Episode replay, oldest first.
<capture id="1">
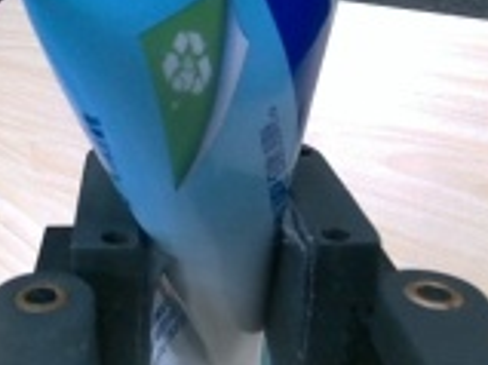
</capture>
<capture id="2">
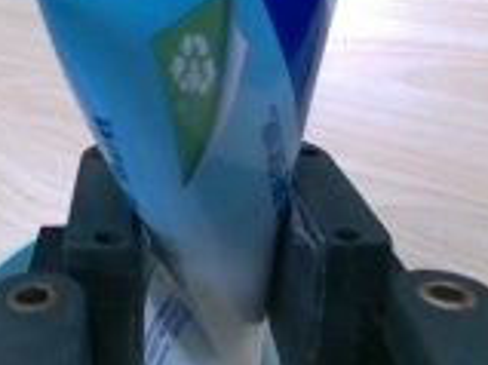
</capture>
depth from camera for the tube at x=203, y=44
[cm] 6.8 centimetres
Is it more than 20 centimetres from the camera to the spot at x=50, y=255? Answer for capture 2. no
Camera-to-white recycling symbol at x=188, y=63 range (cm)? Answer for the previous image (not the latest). 6.7 centimetres
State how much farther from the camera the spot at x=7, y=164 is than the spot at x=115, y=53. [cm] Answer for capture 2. 28.7 centimetres
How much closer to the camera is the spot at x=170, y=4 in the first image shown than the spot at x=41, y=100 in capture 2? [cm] 31.4 centimetres
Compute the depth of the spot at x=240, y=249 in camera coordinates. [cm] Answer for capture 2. 8.7 centimetres
